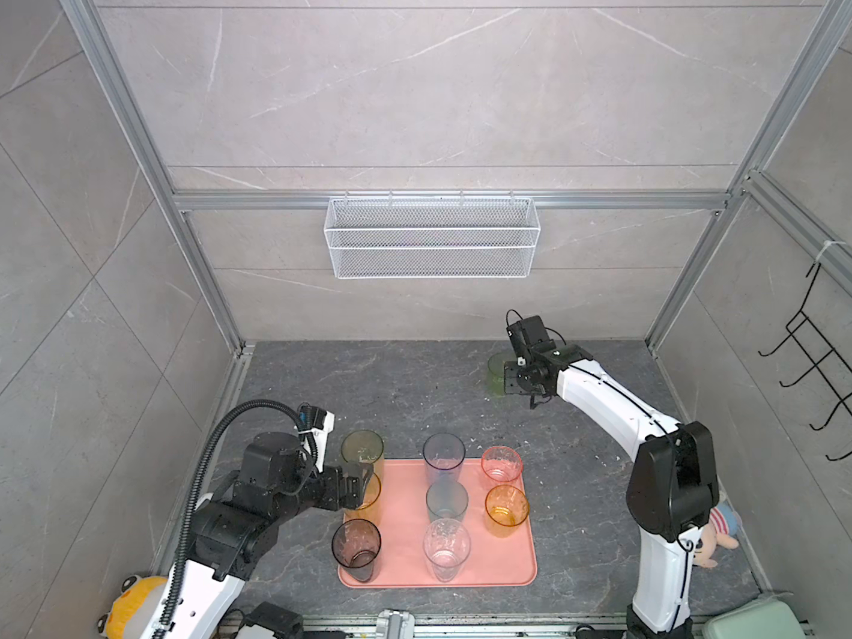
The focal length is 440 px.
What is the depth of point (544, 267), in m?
1.092
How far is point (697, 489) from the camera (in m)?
0.541
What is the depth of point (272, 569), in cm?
84.4
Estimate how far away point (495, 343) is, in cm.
123.4
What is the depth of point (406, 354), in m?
1.211
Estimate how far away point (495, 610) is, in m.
0.798
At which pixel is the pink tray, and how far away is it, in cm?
(474, 529), 91.0 cm
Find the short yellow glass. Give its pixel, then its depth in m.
(507, 507), 0.908 m
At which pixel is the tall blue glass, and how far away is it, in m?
(444, 452), 0.880 m
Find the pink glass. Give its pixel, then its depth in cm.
(502, 465), 95.7 cm
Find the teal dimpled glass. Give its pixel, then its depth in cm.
(447, 499), 89.7 cm
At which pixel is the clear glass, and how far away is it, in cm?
(445, 549), 86.1 cm
